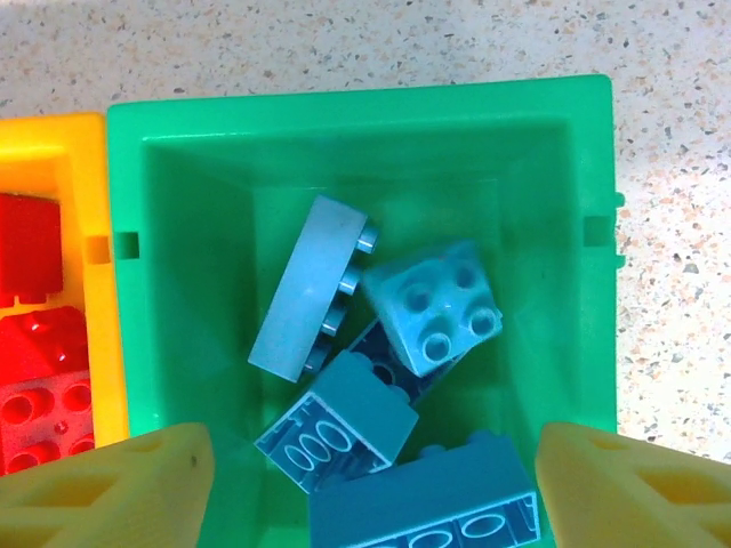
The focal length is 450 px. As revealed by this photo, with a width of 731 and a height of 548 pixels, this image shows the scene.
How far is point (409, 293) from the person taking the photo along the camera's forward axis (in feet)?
0.475

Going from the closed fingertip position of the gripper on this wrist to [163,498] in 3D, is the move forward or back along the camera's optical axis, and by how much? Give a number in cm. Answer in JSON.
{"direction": "back", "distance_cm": 2.0}

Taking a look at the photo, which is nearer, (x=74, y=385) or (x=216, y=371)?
(x=216, y=371)

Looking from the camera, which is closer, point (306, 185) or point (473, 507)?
point (473, 507)

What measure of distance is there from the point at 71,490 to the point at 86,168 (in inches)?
3.08

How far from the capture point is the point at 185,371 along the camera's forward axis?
0.122m

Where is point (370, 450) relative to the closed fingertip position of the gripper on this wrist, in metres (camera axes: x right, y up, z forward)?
(0.000, -0.017, 0.041)

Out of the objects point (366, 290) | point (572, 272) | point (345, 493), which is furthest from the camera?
point (366, 290)

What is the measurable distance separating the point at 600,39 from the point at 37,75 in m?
0.238

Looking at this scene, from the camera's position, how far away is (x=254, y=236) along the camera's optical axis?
183 millimetres

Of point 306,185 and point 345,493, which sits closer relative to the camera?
point 345,493

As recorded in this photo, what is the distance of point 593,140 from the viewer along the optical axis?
99 mm

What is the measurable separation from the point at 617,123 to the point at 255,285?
0.514 ft

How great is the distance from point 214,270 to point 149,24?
12.3cm

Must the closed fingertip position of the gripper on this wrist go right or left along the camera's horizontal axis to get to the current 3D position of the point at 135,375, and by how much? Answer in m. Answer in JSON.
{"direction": "left", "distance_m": 0.060}

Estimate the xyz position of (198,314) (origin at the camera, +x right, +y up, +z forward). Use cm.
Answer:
(-5.0, -1.1, 13.2)

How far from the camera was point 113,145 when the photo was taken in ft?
0.359

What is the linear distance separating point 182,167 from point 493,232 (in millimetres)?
114

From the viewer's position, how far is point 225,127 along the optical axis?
107mm

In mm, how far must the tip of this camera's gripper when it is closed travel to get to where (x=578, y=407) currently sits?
49

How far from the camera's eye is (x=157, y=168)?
113mm

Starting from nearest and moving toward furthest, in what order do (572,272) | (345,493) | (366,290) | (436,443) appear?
(572,272), (345,493), (366,290), (436,443)

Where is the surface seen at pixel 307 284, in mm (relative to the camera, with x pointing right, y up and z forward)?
(-20, -2, 151)

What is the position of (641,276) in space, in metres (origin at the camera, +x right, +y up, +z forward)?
(0.108, 0.001, 0.174)

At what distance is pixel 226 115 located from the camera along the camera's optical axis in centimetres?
10.6

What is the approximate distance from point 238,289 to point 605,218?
4.74 inches

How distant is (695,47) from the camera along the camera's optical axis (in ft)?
0.553
